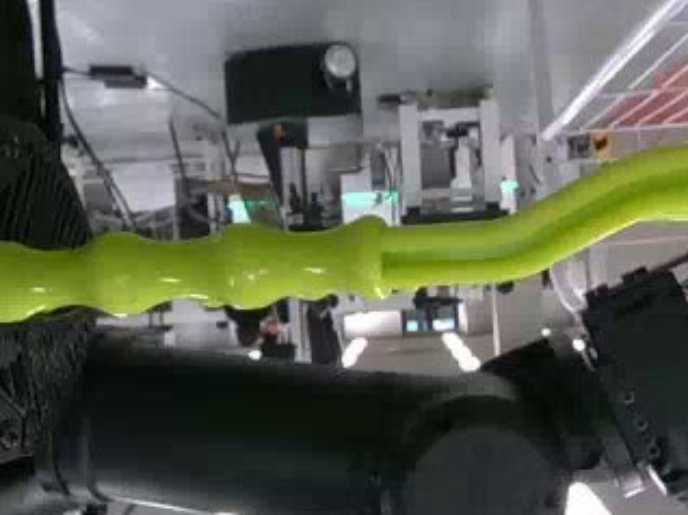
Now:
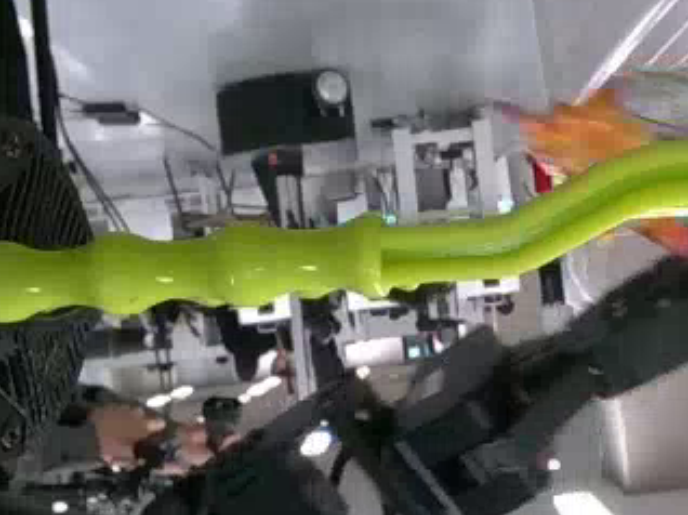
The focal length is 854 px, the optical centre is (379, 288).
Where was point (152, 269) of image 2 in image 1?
moved
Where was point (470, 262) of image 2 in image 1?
moved
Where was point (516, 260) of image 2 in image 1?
moved
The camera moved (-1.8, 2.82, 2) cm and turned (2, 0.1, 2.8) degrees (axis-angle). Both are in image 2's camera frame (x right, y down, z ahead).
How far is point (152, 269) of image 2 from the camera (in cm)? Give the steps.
Match in image 1: it moved, so can't triangulate
Depth by eye ≈ 14.7 cm
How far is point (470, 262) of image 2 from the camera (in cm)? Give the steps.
Match in image 1: it moved, so can't triangulate
Depth by eye ≈ 16.3 cm
